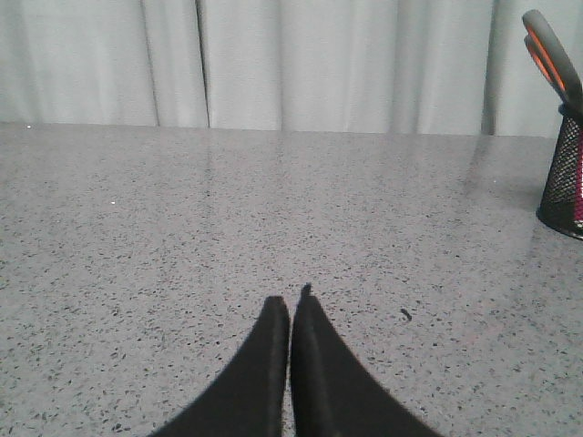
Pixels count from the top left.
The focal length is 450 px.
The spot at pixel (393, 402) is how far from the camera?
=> 7.0 cm
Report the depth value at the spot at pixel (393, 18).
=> 59.3 cm
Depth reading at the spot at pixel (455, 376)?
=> 22.0 cm
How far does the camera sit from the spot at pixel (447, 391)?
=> 21.2 cm
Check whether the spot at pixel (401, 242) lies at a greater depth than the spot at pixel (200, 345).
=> yes
